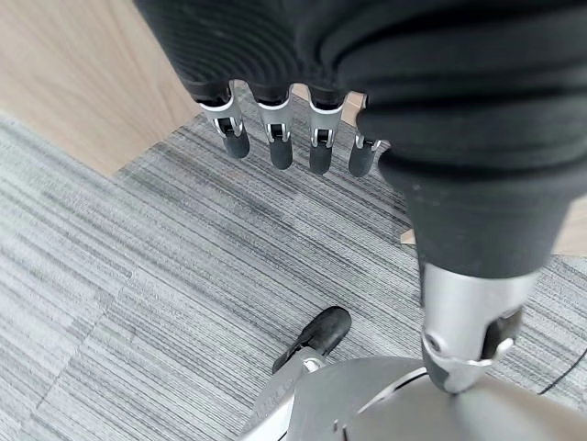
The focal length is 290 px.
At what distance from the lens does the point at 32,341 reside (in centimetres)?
54.7

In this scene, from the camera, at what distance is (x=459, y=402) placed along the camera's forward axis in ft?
0.331

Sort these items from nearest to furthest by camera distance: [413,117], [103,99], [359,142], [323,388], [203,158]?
1. [413,117]
2. [359,142]
3. [323,388]
4. [103,99]
5. [203,158]

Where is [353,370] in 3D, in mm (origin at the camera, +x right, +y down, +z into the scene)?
(35, 89, 189)

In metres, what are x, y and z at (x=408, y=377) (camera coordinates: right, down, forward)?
(0.050, 0.065, 0.133)

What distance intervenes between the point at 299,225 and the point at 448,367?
53.5 centimetres

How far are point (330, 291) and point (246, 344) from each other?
0.194 meters

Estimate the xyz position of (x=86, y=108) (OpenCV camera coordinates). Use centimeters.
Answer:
(-32.6, -19.3, 44.3)

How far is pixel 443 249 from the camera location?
0.065m

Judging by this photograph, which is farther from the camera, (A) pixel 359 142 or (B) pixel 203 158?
(B) pixel 203 158

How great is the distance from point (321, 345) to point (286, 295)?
118 mm

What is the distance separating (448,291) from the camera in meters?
0.072

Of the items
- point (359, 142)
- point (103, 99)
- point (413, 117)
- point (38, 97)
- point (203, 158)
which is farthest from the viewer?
point (203, 158)

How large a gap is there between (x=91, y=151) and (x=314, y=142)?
20.25 inches

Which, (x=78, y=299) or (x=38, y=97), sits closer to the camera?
(x=38, y=97)

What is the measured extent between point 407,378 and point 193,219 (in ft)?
1.851

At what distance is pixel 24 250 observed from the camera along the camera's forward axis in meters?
0.586

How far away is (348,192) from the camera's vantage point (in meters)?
0.637

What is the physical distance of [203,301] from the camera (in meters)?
0.575

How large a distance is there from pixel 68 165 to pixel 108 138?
0.199 metres

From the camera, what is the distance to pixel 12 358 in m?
0.538

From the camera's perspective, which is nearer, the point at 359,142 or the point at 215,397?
the point at 359,142

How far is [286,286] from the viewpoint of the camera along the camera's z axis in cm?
58.8
